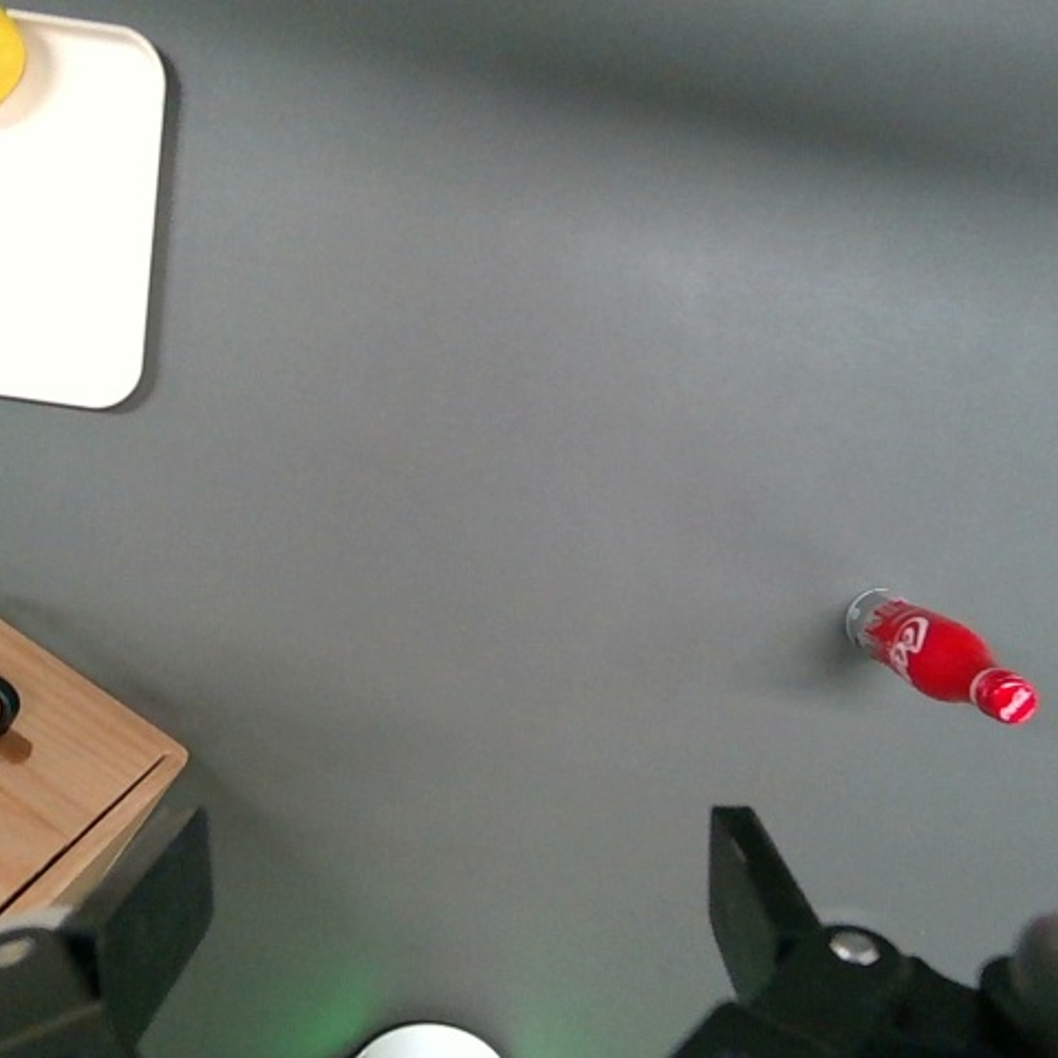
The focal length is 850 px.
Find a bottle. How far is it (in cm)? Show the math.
Position in the image: (942, 660)
Edge pixels: (920, 691), (963, 626)
Size in the image = sqrt((963 - 920)^2 + (691 - 626)^2) = 78 px
Physical size ≈ 4.8 cm
Depth = focal length * physical size / size in the image = 850 * 4.8 / 78 = 52.3 cm
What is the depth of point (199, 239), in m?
0.61
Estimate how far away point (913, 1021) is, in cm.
8.8
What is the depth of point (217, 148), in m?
0.60
